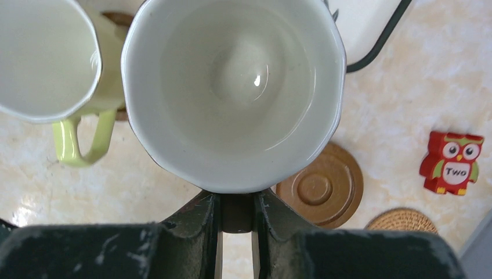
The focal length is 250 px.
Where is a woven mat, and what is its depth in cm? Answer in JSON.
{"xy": [403, 220], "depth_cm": 30.0}
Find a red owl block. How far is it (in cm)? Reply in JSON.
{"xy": [455, 163], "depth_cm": 27.6}
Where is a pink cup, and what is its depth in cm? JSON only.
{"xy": [231, 93], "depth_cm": 12.2}
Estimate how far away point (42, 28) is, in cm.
16.7
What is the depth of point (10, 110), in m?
0.153
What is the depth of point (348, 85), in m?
0.277
